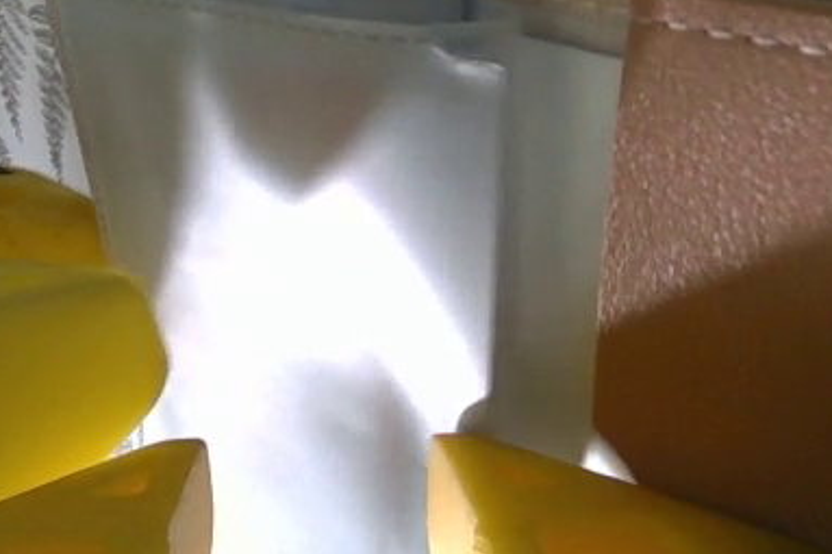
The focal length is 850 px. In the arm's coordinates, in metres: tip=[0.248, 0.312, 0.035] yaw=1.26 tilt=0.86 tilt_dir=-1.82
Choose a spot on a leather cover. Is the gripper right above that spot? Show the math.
Leather cover: at (783, 242)
Going straight down, the gripper lands at: (391, 425)
Gap right in the image: about 0.033 m
Gap up in the image: about 0.040 m
Image right, in the arm's axes = (cos(yaw), sin(yaw)) = (cos(1.26), sin(1.26)) = (0.306, 0.952)
Image up, in the arm's axes = (-sin(yaw), cos(yaw)) = (-0.952, 0.306)
Move = gap right * image right + gap up * image up = 0.033 * (0.306, 0.952) + 0.040 * (-0.952, 0.306) = (-0.028, 0.044) m
Target = tip + move = (0.248, 0.312) + (-0.028, 0.044) = (0.220, 0.356) m
Length of the move = sqrt((-0.028)^2 + 0.044^2) = 0.052 m
Lined up (within 0.02 m)? 0.052 >= 0.02, so no
